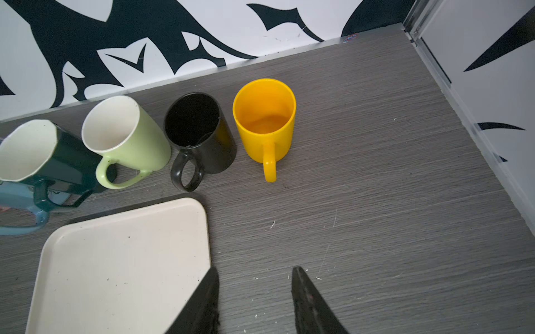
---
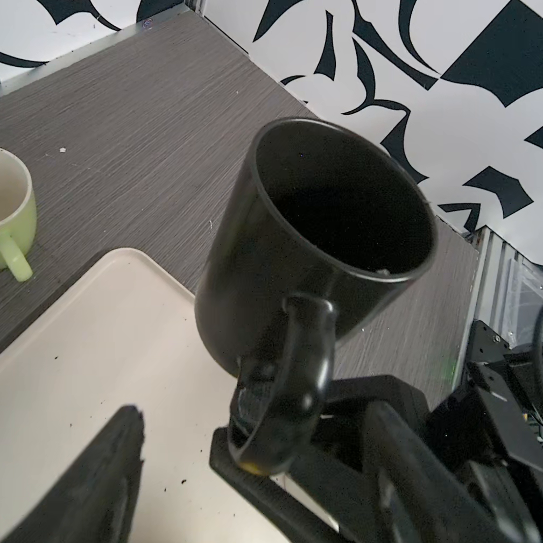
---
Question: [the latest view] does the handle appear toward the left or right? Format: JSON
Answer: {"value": "left"}

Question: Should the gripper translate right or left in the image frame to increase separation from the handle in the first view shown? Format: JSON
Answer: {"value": "right"}

